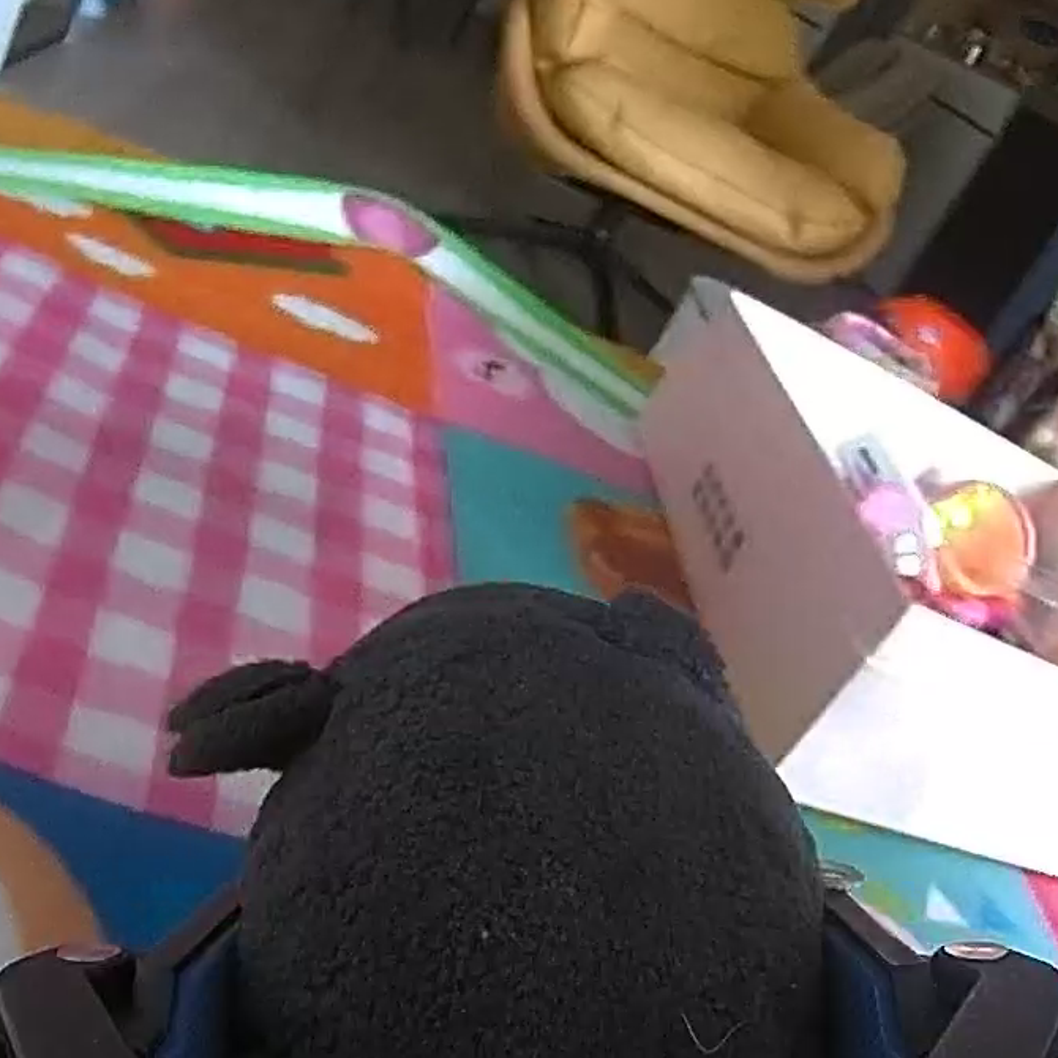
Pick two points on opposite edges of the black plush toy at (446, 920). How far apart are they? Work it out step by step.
Physical size ≈ 5.7 cm
Edges: (234, 931), (824, 903)
Size in pixels = √((824 − 234)² + (931 − 903)²) = 591 px
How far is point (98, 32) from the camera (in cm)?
231.8
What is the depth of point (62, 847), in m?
0.192
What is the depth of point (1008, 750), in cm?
31.0
